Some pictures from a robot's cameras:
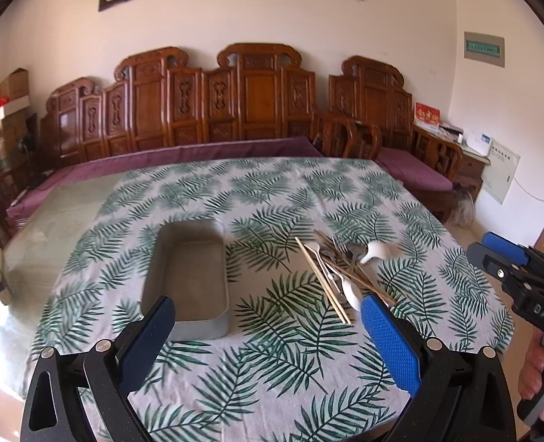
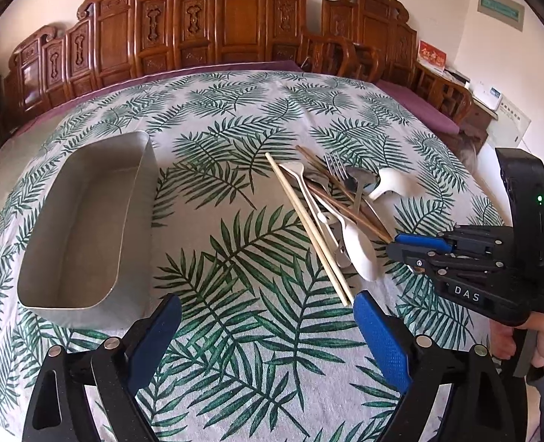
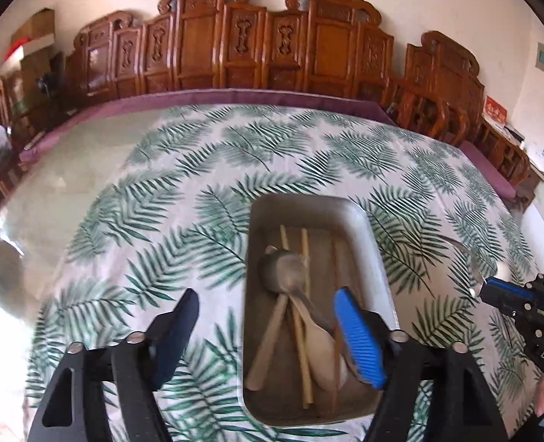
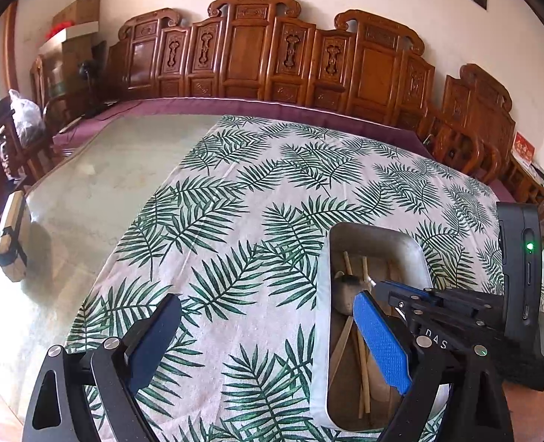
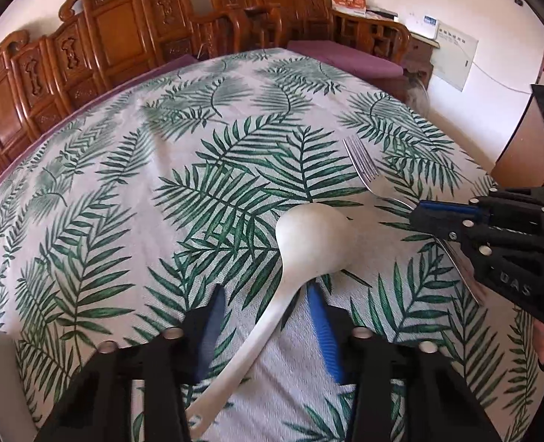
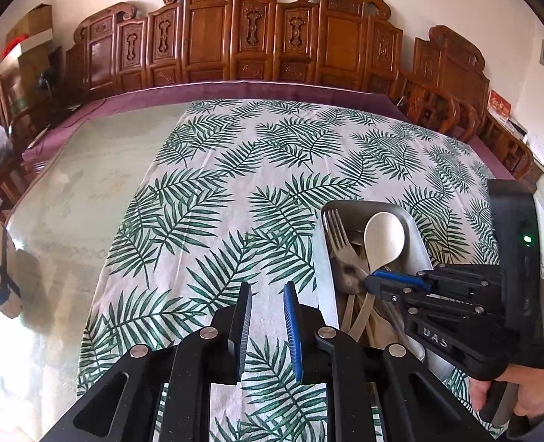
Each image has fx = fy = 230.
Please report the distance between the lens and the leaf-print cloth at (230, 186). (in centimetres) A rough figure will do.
33

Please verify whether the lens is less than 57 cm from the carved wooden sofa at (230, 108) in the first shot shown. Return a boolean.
false

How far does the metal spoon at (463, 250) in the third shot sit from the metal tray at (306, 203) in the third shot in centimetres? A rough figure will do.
28

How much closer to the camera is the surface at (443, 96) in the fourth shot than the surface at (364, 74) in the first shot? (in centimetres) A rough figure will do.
33

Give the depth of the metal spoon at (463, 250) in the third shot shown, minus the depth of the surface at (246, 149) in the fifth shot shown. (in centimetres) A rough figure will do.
7

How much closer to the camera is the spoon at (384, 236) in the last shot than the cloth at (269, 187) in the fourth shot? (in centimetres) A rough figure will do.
13

